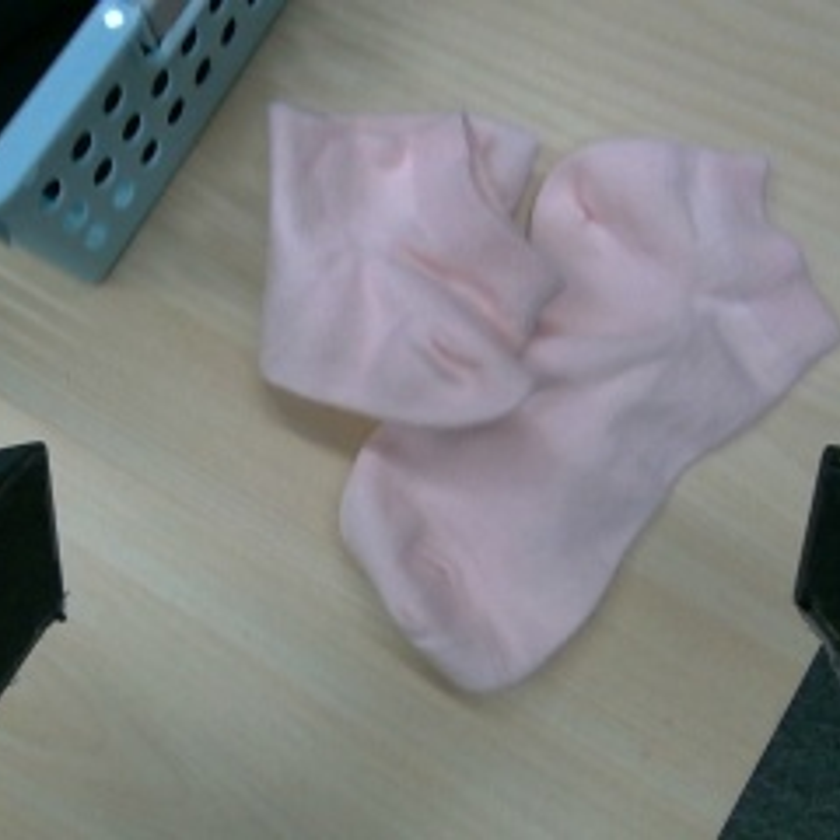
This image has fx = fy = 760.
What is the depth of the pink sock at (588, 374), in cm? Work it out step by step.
Actual span ≈ 17.6 cm
Edges: (385, 601), (764, 179)
Span in pixels = √((764 − 385)² + (601 − 179)²) = 567 px
Depth = focal length × actual span / span in pixels = 760 × 17.6 / 567 = 23.6 cm
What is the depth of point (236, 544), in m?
0.238
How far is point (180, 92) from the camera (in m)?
0.226
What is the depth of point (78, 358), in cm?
24.9
